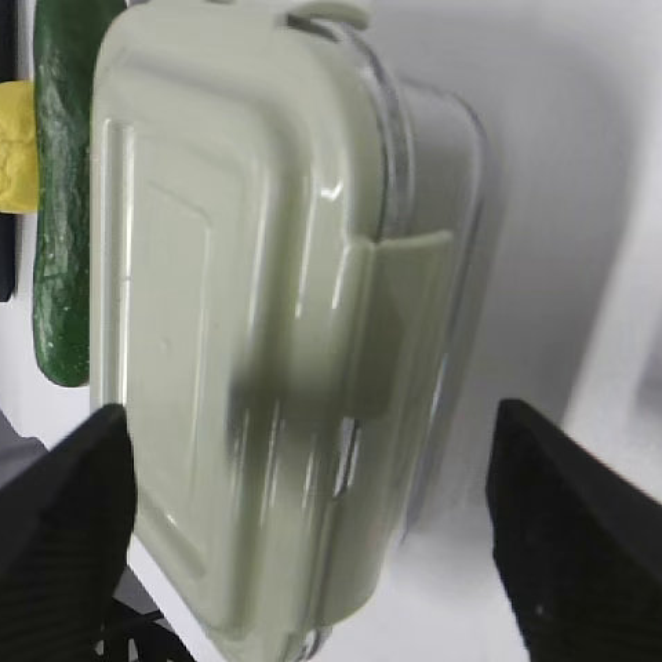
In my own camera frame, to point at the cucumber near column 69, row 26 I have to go up.
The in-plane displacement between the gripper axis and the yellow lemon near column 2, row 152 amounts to 13.4 centimetres left and 0.9 centimetres up.
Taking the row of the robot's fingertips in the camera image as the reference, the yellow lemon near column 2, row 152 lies above it.
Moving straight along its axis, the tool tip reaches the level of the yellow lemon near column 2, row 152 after 21.5 centimetres.
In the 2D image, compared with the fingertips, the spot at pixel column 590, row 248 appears higher.
